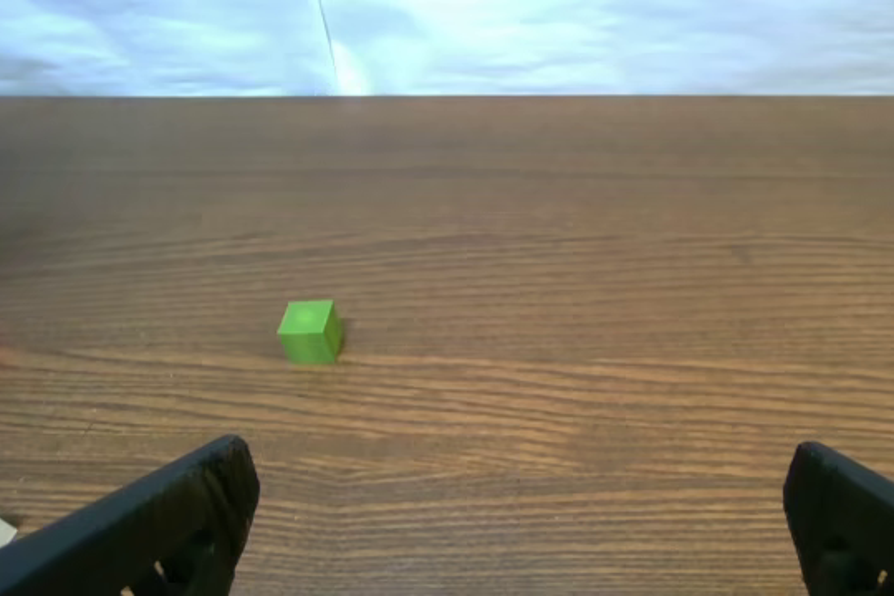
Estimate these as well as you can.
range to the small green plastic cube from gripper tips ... 24.0 cm
